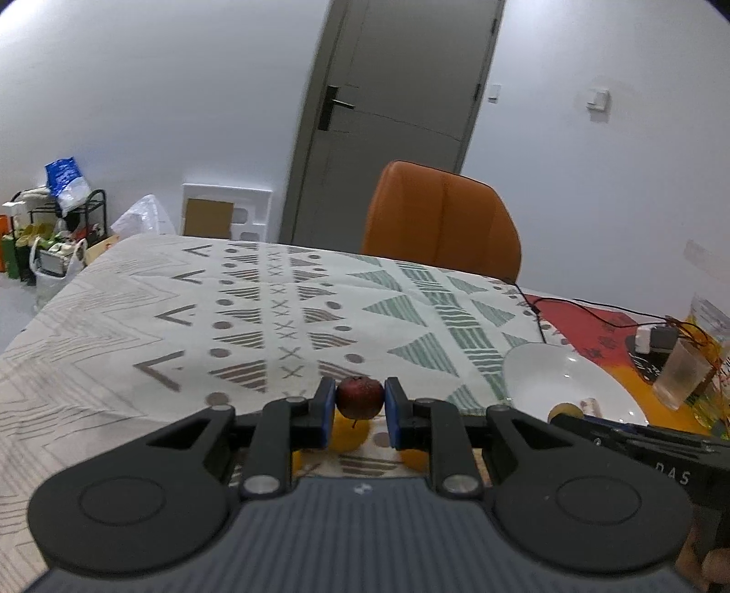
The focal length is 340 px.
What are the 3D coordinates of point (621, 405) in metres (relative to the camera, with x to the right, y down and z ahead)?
(0.306, 0.119, 0.301)

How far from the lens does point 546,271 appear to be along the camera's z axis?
1.13 metres

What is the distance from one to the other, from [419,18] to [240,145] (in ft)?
3.69

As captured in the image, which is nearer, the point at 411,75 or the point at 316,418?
the point at 316,418

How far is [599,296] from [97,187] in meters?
2.27

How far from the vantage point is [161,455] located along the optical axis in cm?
6.2

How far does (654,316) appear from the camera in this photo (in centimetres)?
66.7

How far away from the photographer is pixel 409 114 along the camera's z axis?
152.0 cm

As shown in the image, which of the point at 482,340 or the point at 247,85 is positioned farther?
the point at 247,85

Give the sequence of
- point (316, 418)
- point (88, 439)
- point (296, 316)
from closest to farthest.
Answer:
1. point (316, 418)
2. point (88, 439)
3. point (296, 316)

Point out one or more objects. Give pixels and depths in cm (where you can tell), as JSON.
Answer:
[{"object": "black cable", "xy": [534, 309]}, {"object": "plastic cup", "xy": [680, 373]}, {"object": "orange chair", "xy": [442, 219], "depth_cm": 85.4}, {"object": "small dark red fruit", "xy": [360, 396], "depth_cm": 12.8}, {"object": "plate", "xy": [547, 373], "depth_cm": 34.5}]

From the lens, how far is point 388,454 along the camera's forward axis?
0.24 meters

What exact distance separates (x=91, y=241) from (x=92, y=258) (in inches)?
4.87

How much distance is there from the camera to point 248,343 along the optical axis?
0.30 meters

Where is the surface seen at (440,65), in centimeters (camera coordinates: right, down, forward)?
(40.6, -123.7, 139.9)

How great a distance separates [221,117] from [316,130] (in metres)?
0.48

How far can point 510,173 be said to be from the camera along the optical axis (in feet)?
4.37

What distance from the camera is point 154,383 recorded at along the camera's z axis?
22.7 centimetres
